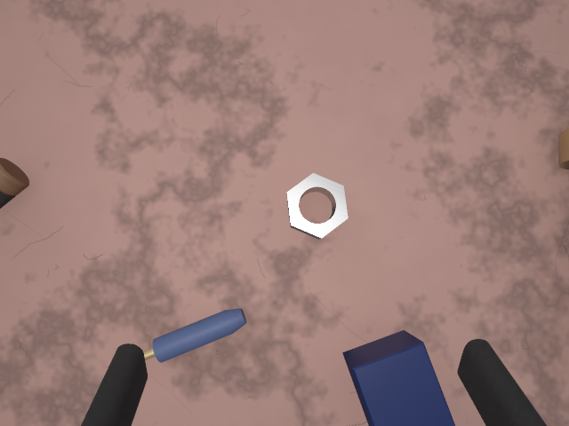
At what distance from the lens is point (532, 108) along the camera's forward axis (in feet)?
0.628

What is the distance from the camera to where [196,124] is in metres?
0.190

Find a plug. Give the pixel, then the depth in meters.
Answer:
(196, 335), 0.169 meters

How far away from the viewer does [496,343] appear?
0.179 meters

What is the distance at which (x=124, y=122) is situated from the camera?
190 millimetres

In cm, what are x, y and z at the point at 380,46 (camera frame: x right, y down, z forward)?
(4.9, -8.4, 19.5)

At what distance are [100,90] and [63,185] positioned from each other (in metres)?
0.050

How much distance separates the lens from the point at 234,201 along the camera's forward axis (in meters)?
0.186

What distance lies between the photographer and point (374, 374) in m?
0.152

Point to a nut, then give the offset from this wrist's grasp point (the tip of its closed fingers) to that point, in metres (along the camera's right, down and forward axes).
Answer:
(324, 189), offset (0.013, -0.049, 0.073)

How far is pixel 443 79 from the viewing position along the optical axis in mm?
193

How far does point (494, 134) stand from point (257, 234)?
0.414 ft

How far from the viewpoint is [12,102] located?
191mm

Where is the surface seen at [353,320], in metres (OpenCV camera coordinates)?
(0.032, 0.050, 0.180)

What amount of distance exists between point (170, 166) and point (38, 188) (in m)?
0.064

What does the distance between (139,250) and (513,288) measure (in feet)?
0.582
